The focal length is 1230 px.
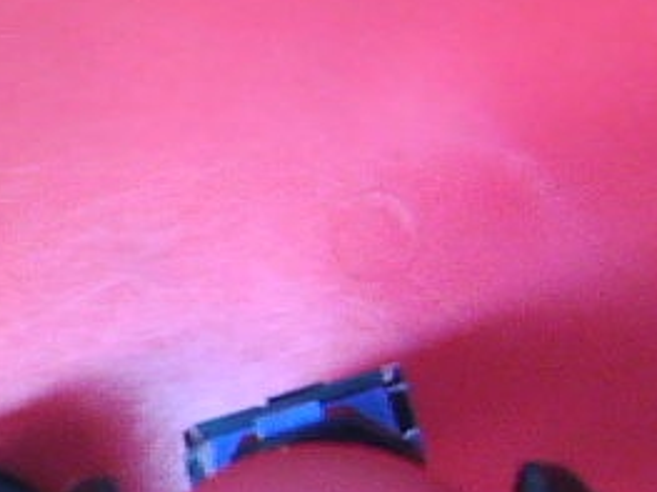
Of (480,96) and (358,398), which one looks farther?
(480,96)

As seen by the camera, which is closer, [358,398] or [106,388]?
[358,398]

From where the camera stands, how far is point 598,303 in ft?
0.688

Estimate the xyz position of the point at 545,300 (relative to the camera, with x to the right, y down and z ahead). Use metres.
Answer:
(0.037, 0.009, 0.211)

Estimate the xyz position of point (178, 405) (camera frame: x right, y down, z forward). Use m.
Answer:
(-0.026, 0.028, 0.216)

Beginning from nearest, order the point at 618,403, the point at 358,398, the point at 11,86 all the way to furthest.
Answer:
the point at 358,398
the point at 618,403
the point at 11,86

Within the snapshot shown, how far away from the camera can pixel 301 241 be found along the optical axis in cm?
21.8

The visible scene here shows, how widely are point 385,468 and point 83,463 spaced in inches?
5.05

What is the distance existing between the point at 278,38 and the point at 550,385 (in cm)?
7.9

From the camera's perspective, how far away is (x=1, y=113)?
0.750 ft

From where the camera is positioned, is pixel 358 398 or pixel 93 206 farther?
pixel 93 206

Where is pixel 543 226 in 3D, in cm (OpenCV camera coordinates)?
(3.7, -0.3, 21.3)

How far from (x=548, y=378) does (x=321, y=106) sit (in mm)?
62

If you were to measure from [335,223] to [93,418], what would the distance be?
0.055m

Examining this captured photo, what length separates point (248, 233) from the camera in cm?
21.9

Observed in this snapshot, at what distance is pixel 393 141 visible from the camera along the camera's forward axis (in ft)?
0.716

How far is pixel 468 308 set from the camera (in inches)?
8.36

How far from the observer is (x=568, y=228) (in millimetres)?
212

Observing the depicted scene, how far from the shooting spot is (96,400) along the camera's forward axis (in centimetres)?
21.8

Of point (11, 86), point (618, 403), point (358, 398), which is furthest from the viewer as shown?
point (11, 86)

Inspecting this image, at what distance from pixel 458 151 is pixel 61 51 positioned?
7.6 cm

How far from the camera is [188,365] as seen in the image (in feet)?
0.712

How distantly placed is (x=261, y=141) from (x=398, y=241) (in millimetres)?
31
